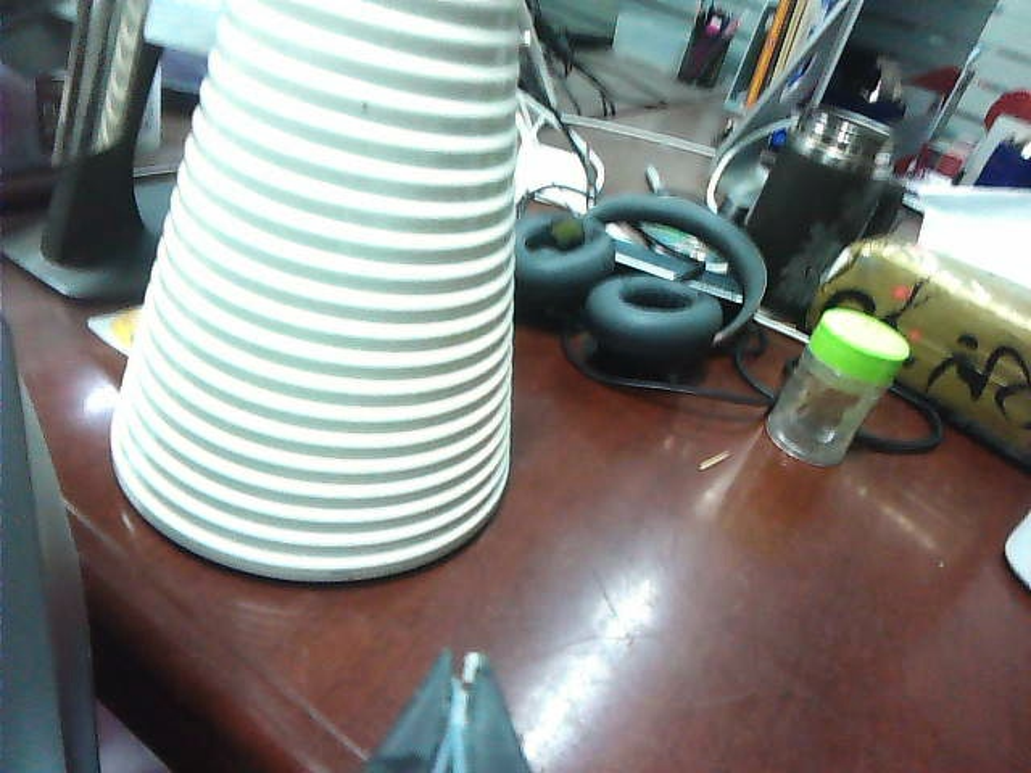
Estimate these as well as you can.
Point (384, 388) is 7.9 centimetres above the table.
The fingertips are 14.4 centimetres off the table.
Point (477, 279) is 11.3 centimetres above the table.
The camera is 22.8 centimetres above the table.
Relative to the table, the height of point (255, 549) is 1.6 centimetres.
